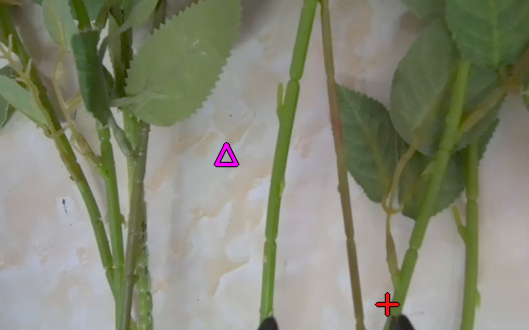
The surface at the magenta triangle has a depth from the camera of 17.9 cm.
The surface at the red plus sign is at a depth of 14.8 cm.
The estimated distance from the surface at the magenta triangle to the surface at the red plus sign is 9.9 cm.
